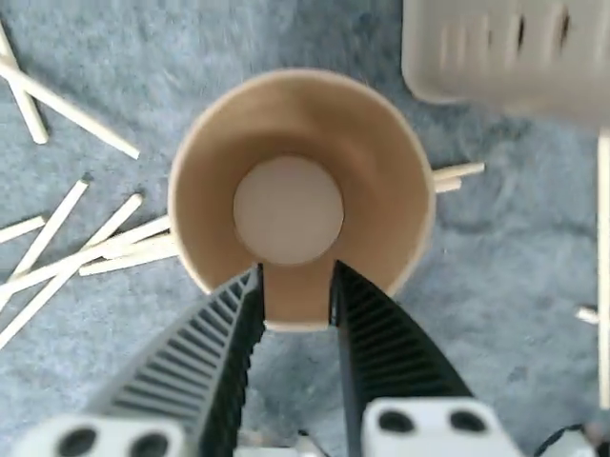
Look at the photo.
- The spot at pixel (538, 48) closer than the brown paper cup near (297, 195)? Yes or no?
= Yes.
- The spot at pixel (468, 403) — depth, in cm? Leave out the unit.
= 7.8
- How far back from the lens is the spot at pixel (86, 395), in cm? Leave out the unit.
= 25.3
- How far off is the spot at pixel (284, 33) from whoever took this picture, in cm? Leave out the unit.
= 19.0
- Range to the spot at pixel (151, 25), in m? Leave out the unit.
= 0.187
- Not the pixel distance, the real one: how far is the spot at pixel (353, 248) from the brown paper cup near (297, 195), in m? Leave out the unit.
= 0.039
